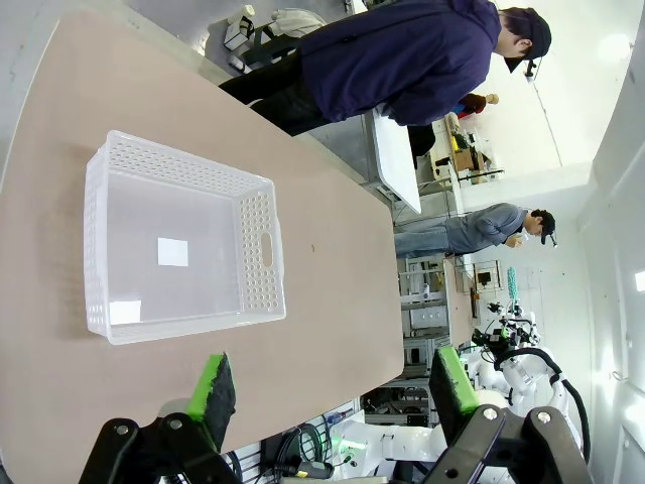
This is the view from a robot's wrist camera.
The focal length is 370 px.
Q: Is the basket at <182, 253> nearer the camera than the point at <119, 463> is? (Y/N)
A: N
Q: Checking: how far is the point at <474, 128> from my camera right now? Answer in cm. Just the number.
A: 393.7
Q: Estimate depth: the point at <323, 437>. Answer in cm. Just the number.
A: 94.5
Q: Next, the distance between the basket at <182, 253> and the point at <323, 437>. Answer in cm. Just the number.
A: 73.7
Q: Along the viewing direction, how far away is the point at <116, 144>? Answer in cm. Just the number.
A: 33.2
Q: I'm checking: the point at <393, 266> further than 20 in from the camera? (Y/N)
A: Y
